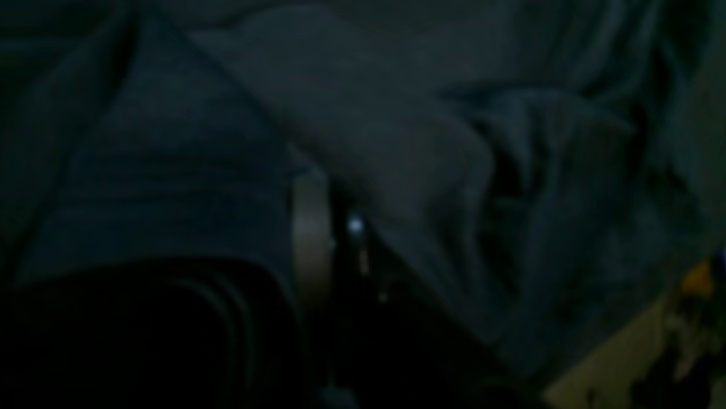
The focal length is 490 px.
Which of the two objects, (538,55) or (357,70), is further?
(538,55)

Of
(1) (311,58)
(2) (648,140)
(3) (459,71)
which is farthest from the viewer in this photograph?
(2) (648,140)

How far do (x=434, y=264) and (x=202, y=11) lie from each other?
11.7cm

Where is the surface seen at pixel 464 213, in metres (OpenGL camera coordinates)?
(0.037, -0.004, -0.194)

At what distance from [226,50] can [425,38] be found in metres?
0.080

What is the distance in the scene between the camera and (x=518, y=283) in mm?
218

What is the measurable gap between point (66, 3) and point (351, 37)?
0.086 meters

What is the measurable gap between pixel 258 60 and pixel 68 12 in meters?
0.052

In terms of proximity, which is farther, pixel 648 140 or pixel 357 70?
pixel 648 140

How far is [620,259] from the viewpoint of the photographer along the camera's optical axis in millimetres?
298

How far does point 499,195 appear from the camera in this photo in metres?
0.205

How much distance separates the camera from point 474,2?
0.677ft

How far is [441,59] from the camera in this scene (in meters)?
0.196

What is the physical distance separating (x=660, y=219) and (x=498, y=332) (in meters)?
0.172

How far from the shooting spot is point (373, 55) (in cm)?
17.2

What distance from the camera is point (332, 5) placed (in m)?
0.160

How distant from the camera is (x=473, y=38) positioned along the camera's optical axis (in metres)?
0.208

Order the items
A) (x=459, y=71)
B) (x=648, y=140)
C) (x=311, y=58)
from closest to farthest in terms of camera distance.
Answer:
(x=311, y=58) < (x=459, y=71) < (x=648, y=140)

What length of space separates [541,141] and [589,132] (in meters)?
0.042

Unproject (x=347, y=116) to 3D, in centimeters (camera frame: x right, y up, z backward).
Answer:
(-0.6, 2.8, -16.2)

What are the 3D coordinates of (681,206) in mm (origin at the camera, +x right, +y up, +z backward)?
(198, -2, -340)

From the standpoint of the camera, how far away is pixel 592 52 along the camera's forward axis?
0.845ft
